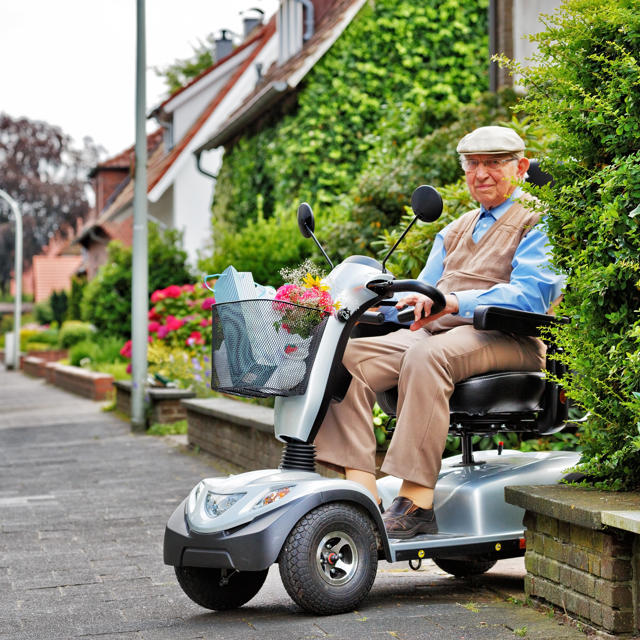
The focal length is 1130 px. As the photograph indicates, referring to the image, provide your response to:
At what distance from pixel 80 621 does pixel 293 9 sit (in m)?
17.0

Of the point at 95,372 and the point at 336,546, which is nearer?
the point at 336,546

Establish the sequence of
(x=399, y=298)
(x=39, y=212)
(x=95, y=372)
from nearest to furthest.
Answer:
(x=399, y=298) → (x=95, y=372) → (x=39, y=212)

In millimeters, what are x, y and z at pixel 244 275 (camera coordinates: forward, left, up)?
(4156, 278, 164)

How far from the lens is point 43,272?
71.4 m

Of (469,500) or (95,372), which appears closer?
(469,500)

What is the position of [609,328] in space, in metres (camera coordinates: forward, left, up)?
(3.87, -0.99, -0.03)

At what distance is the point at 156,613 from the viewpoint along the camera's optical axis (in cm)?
434

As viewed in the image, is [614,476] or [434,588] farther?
[434,588]

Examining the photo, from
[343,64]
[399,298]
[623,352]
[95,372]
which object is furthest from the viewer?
[95,372]

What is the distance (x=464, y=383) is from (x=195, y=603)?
54.0 inches

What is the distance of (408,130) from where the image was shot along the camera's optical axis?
10.6 metres

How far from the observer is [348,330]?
4199 mm

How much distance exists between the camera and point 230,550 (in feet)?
12.8

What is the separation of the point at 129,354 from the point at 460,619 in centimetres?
1156

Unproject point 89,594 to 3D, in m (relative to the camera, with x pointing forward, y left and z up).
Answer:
(4.73, 0.96, -1.15)

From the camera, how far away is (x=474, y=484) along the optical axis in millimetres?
4395

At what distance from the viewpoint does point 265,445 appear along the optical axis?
7.92 m

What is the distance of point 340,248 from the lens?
30.0 feet

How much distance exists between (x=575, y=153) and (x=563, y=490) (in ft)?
3.91

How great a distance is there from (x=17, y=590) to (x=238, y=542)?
1.45 m

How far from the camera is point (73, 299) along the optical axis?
39.8 m

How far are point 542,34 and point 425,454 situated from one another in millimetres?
1562
